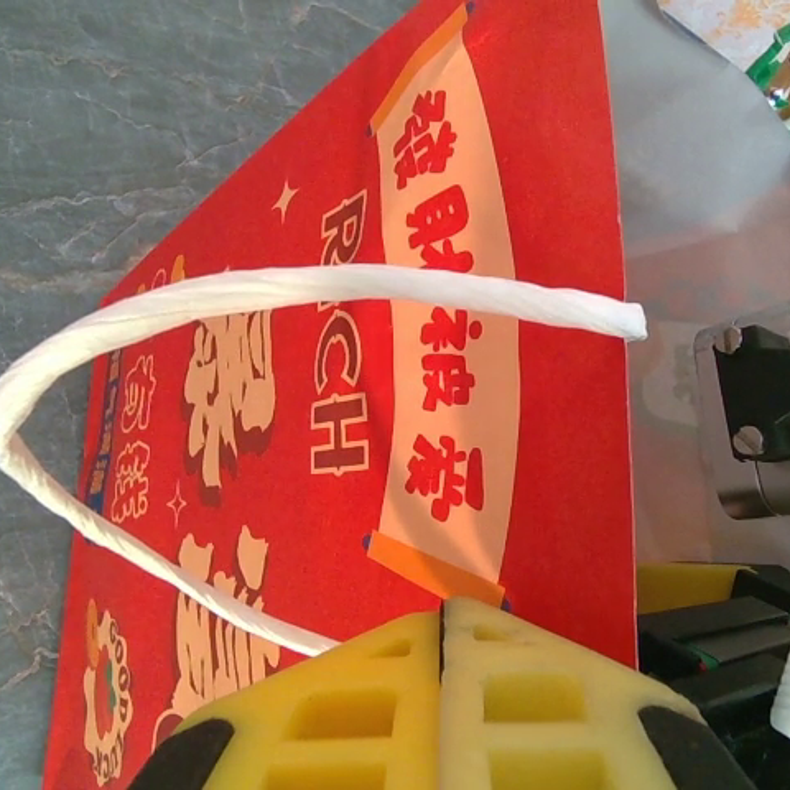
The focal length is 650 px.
left-right and up-down from the tool axis to the red bag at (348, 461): Left by 2.2 cm, then up by 0.1 cm.
the white twisted-paper handle at (356, 280) side relative to gripper (left/right): Left.
the red bag along-axis offset from the fingertips: 4.6 cm.
